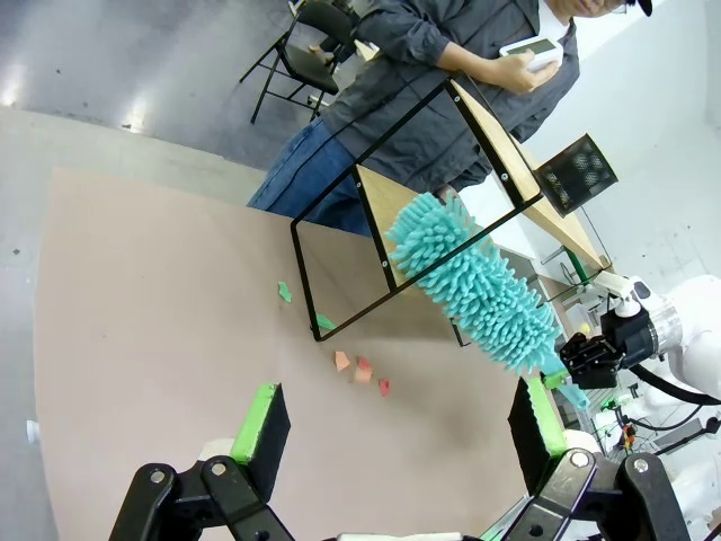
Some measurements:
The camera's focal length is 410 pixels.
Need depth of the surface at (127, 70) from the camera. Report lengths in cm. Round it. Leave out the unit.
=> 189
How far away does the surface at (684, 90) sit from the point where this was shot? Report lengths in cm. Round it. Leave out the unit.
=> 196
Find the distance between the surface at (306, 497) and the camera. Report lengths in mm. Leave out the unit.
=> 438
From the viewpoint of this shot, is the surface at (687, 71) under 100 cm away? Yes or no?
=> no
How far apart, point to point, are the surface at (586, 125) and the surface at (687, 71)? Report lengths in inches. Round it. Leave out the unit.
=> 37
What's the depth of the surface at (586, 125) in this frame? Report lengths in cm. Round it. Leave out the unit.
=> 223
